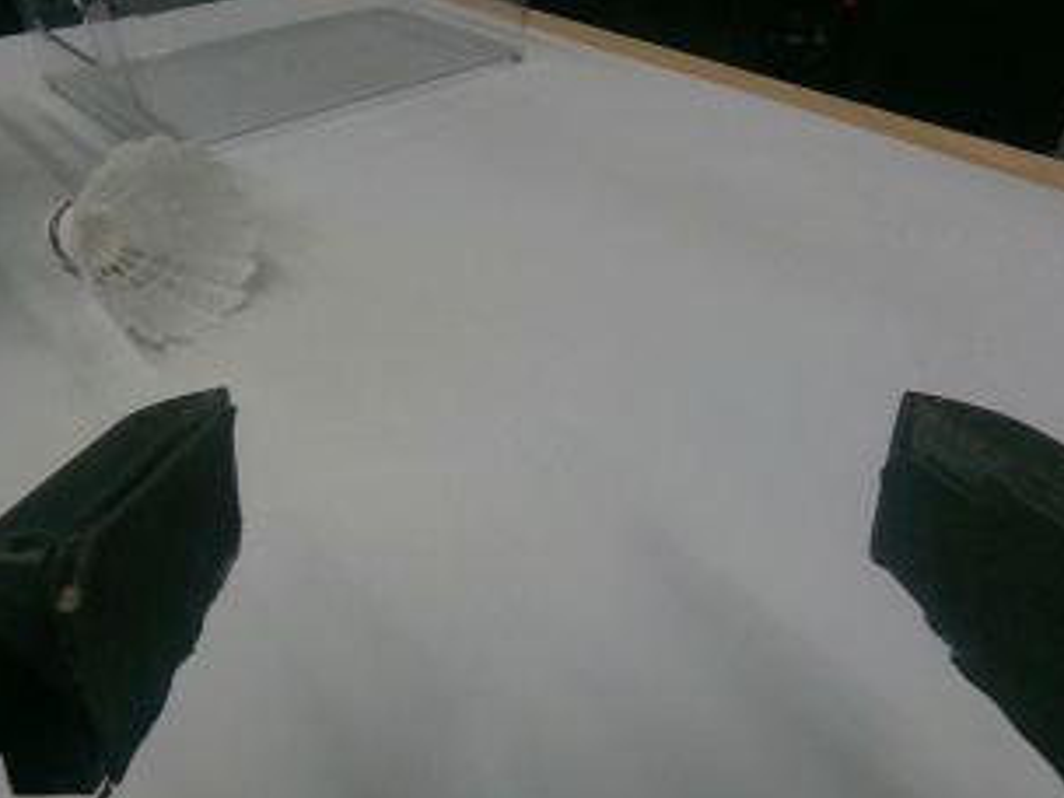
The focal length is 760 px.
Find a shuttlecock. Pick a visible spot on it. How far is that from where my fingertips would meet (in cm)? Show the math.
Where the fingertips would meet: at (538, 432), depth: about 11.2 cm
Shuttlecock: at (159, 232), depth: about 25.7 cm
Ahead = object depth - fingertip depth = 25.7 - 11.2 = 14.5 cm
Right of the fingertips: about -11.7 cm
Down from the fingertips: about -5.9 cm
Distance = sqrt(ahead^2 + right^2 + down^2) = sqrt(14.5^2 + (-11.7)^2 + (-5.9)^2) = 19.5 cm
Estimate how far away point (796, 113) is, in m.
0.418
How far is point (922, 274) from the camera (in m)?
0.292
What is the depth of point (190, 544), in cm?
7.9
